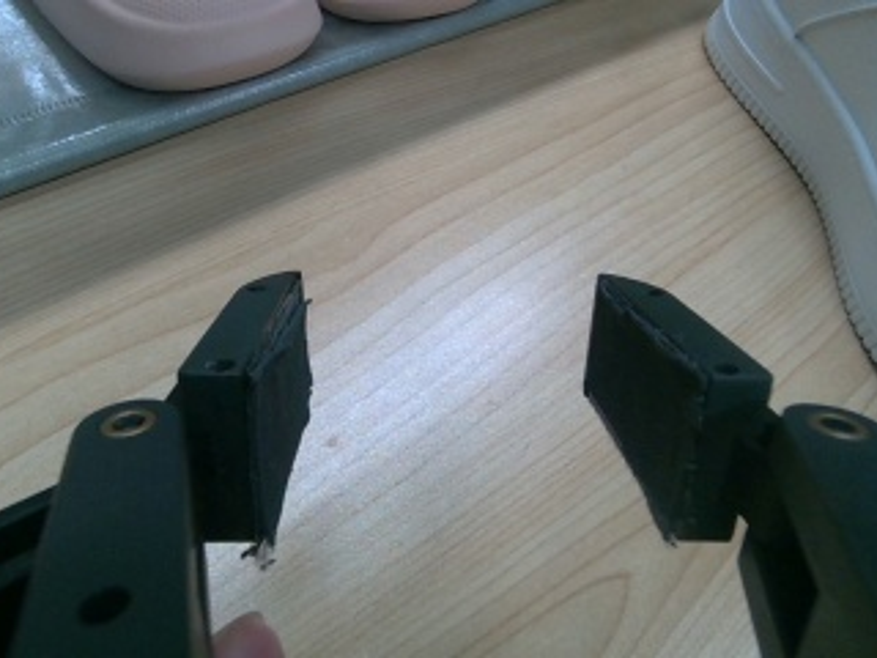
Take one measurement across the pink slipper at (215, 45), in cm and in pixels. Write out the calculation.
Real span ≈ 8.0 cm
Edges: (72, 45), (308, 45)
Span in the image = 308 - 72 = 236 px
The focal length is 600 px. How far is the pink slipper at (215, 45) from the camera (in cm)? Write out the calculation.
Depth = focal length × real span / span in the image = 600 × 8.0 / 236 = 20.3 cm
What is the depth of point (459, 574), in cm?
15.1
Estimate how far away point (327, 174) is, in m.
0.211
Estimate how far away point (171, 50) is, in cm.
19.1
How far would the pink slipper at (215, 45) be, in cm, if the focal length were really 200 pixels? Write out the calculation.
Depth = focal length × real span / span in the image = 200 × 8.0 / 236 = 6.8 cm
